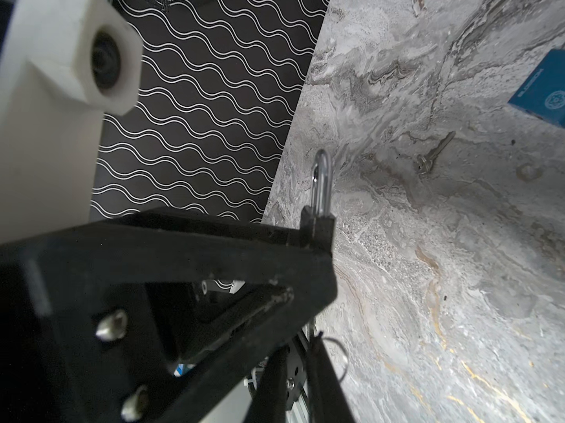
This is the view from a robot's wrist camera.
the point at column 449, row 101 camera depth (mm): 224
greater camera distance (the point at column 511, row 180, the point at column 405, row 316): point at column 405, row 316
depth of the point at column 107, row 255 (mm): 68
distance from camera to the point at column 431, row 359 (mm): 197
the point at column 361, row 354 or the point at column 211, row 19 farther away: point at column 211, row 19
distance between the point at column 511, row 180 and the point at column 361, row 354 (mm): 195
